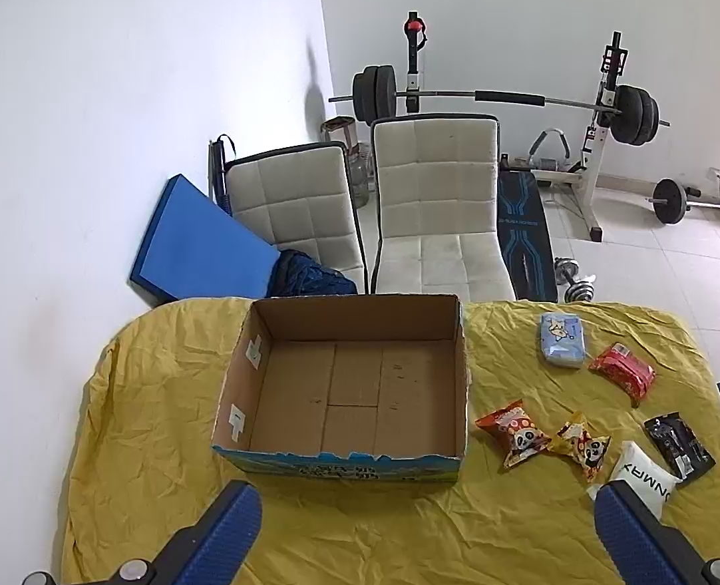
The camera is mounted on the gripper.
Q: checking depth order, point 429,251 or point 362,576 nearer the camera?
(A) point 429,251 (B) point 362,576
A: B
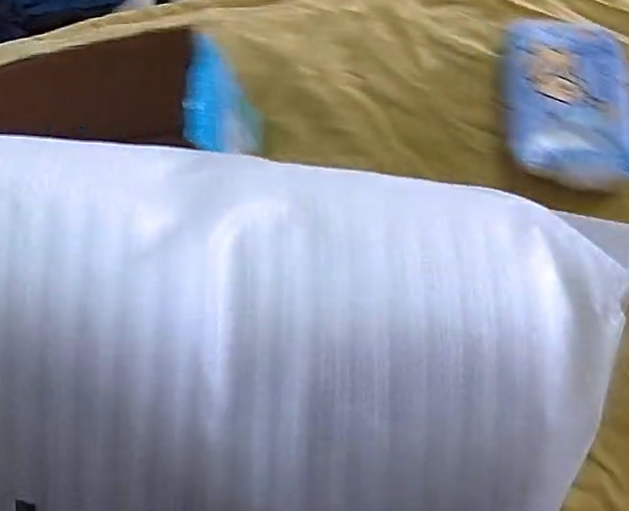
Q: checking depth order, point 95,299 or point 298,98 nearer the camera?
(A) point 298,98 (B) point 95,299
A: B
